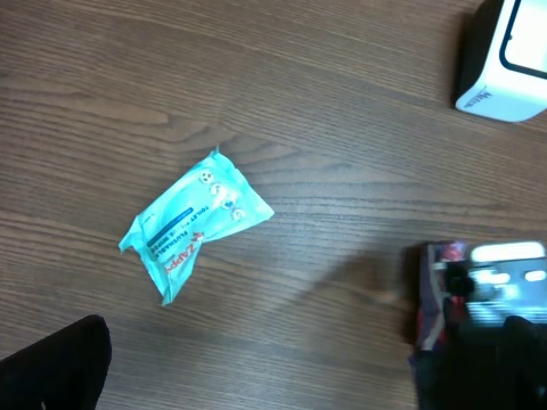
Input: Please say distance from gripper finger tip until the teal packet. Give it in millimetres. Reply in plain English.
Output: Straight-line range from the fingertips to the teal packet: 247 millimetres.
